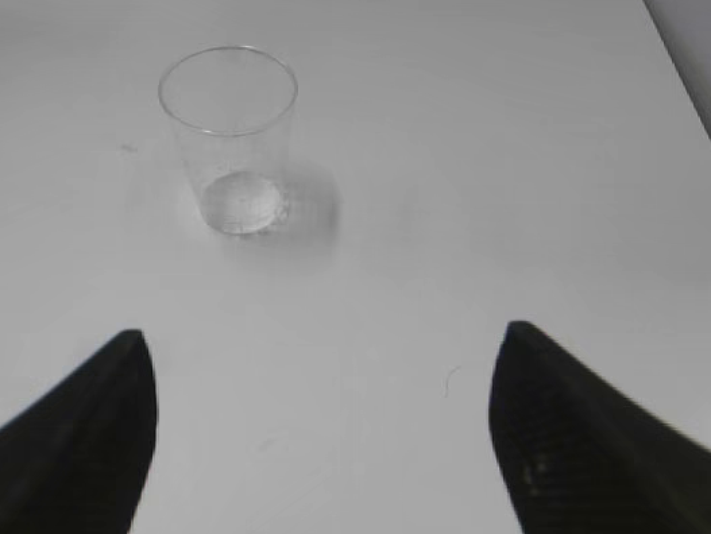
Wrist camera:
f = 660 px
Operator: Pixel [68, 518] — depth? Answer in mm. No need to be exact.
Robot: 82 millimetres.
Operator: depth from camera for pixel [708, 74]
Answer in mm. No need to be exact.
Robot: 493 millimetres.
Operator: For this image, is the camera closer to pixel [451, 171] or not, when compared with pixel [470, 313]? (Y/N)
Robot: N.
